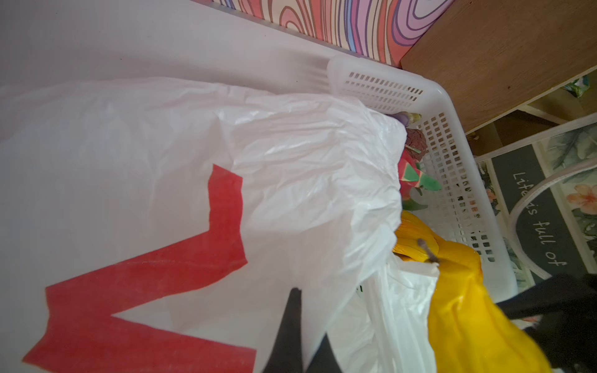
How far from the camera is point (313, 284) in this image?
10.4 centimetres

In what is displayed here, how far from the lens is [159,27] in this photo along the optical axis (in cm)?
33.0

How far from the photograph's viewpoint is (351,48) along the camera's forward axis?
52.4 centimetres

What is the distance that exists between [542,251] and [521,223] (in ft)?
0.15

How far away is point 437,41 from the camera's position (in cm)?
47.3

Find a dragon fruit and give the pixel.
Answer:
[412,171]

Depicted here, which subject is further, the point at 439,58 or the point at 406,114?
the point at 439,58

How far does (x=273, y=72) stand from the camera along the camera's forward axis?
390mm

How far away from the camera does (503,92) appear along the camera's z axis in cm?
35.9

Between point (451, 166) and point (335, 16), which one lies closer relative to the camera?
point (451, 166)

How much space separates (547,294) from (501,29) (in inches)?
17.61

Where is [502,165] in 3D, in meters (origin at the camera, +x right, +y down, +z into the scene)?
(0.388, -0.032, 0.399)

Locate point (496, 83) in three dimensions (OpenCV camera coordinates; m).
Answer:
(0.348, -0.165, 0.370)

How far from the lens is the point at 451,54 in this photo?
446 mm

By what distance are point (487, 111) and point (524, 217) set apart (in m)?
0.19

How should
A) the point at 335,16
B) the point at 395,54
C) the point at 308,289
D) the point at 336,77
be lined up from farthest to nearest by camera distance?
the point at 395,54, the point at 335,16, the point at 336,77, the point at 308,289

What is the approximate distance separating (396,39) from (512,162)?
358mm

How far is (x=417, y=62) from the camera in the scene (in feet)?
1.71
